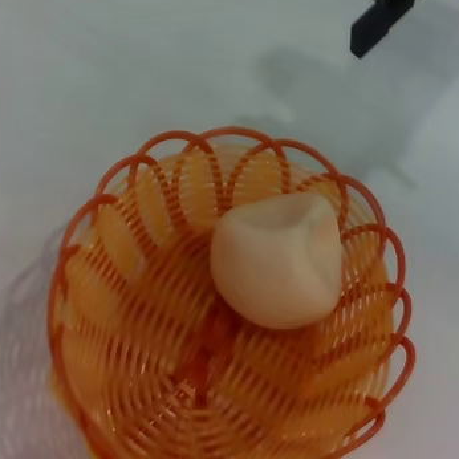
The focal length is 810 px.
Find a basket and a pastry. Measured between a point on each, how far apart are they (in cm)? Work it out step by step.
Basket: at (120, 353), depth: about 29.8 cm
Pastry: at (275, 260), depth: about 30.4 cm
Difference across the image: about 6.6 cm
Depth difference = 30.4 - 29.8 = 0.6 cm
Distance = sqrt(difference across the image^2 + depth difference^2) = sqrt(6.6^2 + 0.6^2) = 6.6 cm
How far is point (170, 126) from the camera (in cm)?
43.1
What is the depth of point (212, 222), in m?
0.35
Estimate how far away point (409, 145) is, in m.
0.49
